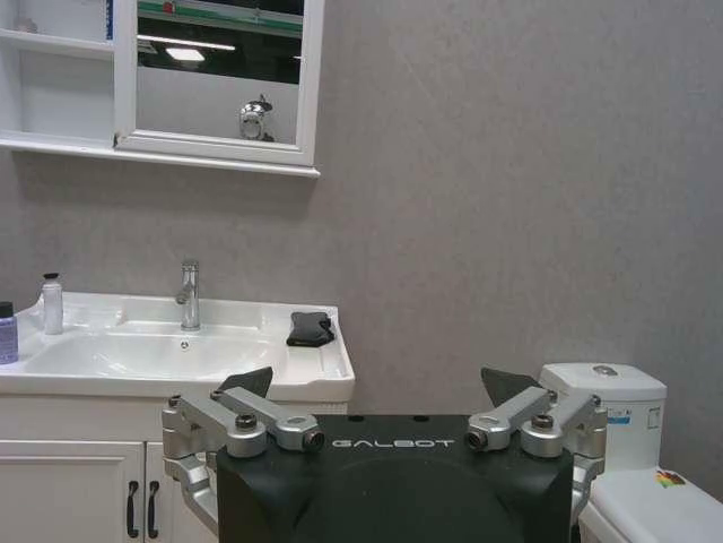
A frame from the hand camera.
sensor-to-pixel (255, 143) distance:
1115 mm.
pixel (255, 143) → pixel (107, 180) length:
424 mm.
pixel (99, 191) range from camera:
1180 mm.
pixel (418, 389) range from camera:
1408 mm.
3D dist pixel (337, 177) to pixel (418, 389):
707 mm.
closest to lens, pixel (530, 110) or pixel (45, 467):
Pixel (45, 467).
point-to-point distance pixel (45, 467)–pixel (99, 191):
690 mm.
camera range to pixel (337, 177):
1250 mm.
